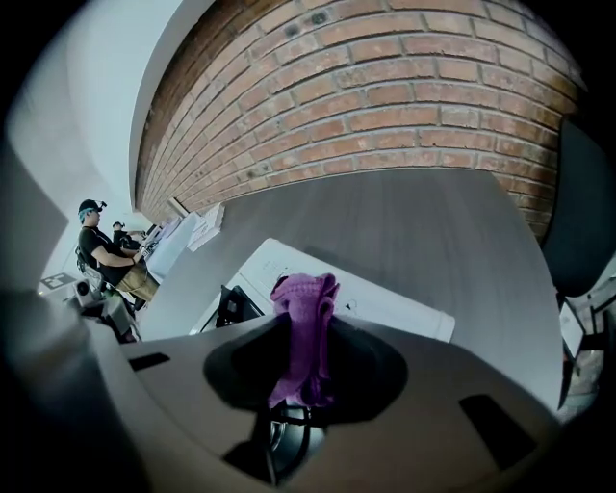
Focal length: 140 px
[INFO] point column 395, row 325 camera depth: 9.9 cm.
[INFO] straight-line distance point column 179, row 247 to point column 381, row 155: 142.5 cm.
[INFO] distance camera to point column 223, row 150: 51.4 cm.
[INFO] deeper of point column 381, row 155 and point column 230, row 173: Point column 230, row 173.
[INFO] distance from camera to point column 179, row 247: 96.8 cm.
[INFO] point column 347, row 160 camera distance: 40.6 cm.
